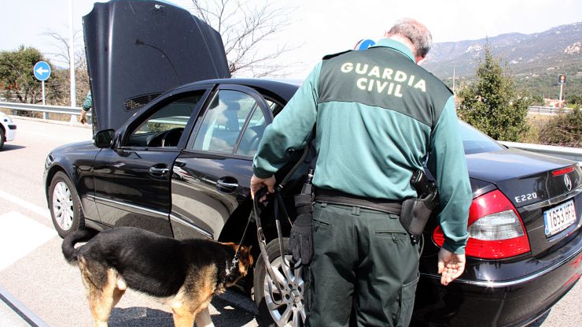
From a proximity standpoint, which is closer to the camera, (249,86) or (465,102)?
(249,86)

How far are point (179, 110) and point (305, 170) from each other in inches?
77.6

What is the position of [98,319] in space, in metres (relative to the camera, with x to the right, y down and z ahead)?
(-1.21, 0.98, 2.98)

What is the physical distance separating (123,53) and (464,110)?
10.1 metres

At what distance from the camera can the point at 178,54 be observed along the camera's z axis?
5.61m

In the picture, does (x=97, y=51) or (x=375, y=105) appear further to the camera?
(x=97, y=51)

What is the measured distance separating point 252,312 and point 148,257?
1.06 m

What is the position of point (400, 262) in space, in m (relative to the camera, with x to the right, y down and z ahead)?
(0.45, 0.41, 1.94)

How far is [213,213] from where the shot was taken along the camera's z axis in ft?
10.4

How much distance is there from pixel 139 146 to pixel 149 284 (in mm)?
1617

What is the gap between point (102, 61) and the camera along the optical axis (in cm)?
501

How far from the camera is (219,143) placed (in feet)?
11.0

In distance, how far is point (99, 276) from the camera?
9.58 feet

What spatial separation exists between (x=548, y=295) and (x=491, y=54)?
10.6 metres

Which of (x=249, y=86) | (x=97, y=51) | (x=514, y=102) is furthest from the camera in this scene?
(x=514, y=102)

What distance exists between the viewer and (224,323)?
3352 mm

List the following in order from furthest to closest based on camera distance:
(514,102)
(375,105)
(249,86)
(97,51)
(514,102) > (97,51) > (249,86) > (375,105)

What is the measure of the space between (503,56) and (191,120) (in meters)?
10.8

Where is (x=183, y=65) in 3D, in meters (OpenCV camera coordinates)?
(-1.28, -1.16, 5.64)

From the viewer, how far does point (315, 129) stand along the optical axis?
214 cm

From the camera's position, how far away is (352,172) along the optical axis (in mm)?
1960

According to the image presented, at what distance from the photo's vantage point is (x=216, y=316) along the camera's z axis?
11.4ft

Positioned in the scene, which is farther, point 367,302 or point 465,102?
point 465,102
